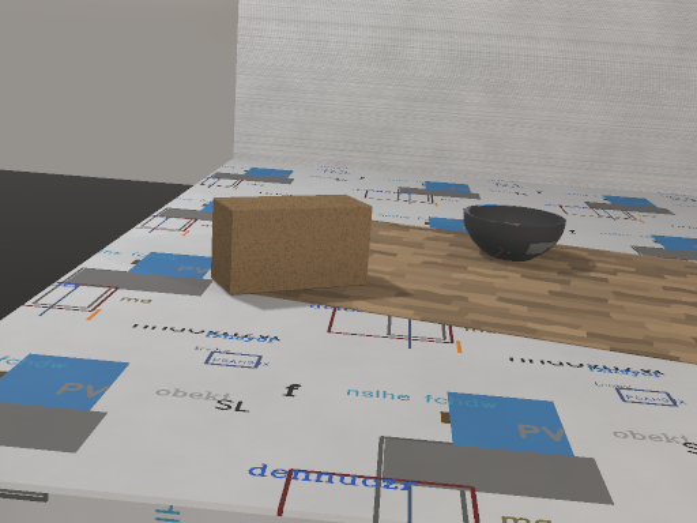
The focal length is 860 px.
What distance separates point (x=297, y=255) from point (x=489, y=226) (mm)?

194

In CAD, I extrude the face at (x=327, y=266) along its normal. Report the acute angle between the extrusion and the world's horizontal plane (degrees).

0

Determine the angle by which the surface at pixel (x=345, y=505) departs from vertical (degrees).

90

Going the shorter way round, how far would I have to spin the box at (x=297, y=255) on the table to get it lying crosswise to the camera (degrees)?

26

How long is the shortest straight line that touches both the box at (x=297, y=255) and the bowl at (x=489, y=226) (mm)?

128

